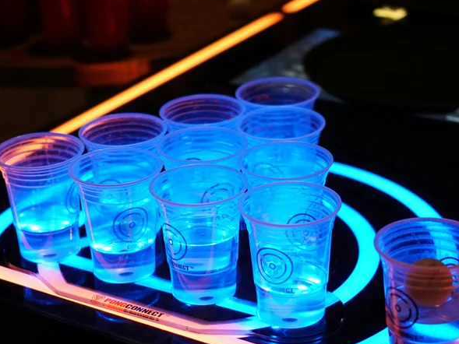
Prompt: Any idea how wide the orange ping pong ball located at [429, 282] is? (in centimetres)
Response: 3.9

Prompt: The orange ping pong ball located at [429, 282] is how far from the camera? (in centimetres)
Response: 103.0

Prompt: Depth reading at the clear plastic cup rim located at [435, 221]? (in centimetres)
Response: 110.2

